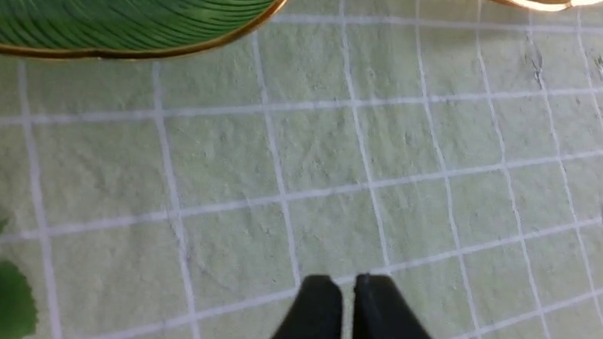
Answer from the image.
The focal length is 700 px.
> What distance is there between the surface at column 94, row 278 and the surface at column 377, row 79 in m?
0.163m.
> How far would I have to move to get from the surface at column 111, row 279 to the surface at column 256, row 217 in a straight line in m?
0.064m.
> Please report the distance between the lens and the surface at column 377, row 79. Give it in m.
0.341m.
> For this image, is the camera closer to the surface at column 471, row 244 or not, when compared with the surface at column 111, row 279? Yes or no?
No.
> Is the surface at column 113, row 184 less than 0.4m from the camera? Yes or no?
Yes.
